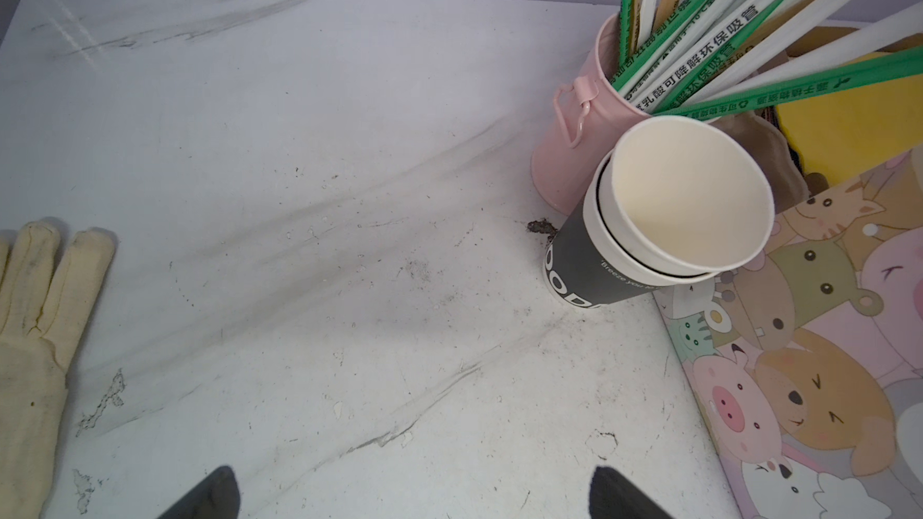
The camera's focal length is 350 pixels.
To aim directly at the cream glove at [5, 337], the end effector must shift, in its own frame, down.
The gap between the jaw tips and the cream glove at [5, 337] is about 34.6 centimeters.
